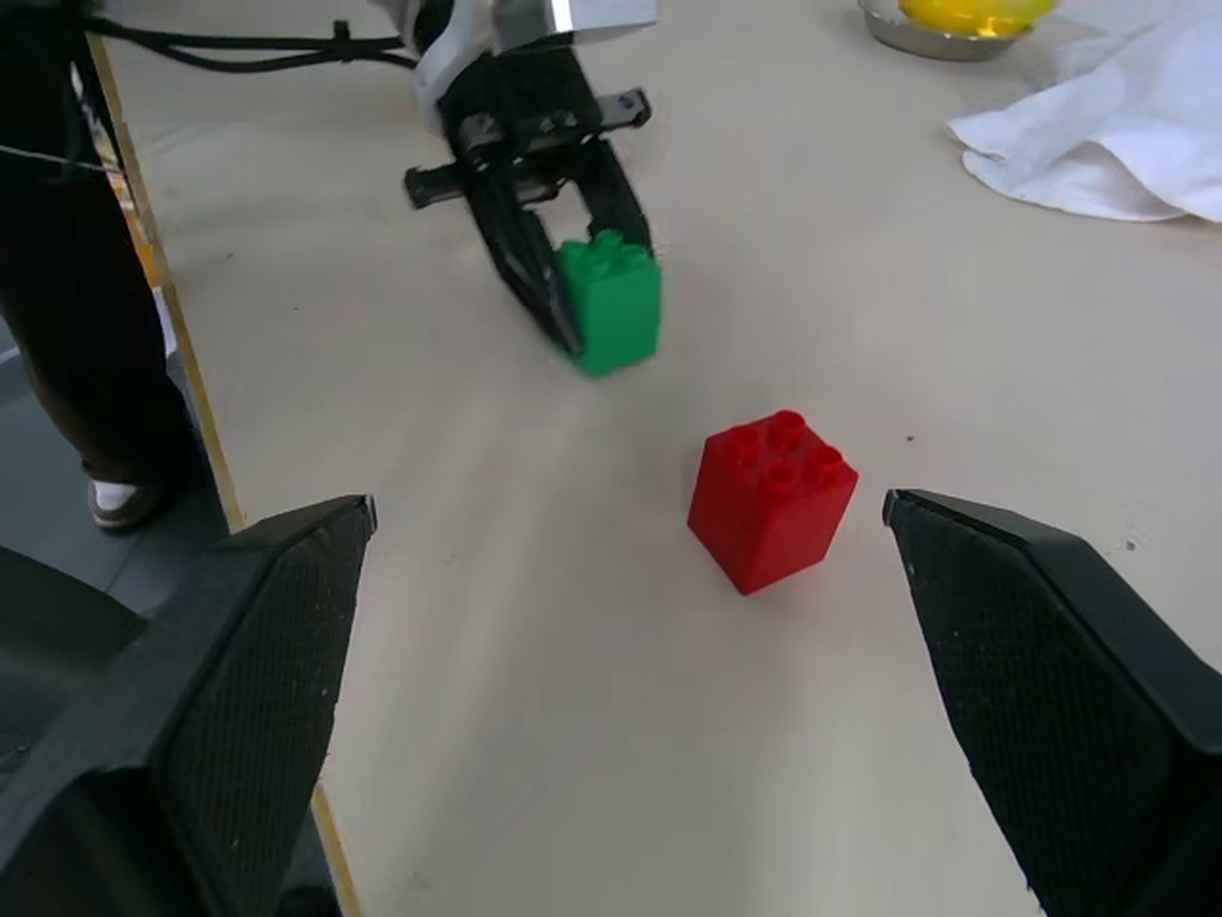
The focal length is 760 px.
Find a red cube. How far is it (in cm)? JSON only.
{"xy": [774, 488], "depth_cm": 19.4}
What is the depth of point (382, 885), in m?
0.16
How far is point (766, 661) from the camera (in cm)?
20.1
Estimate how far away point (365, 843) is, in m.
0.17
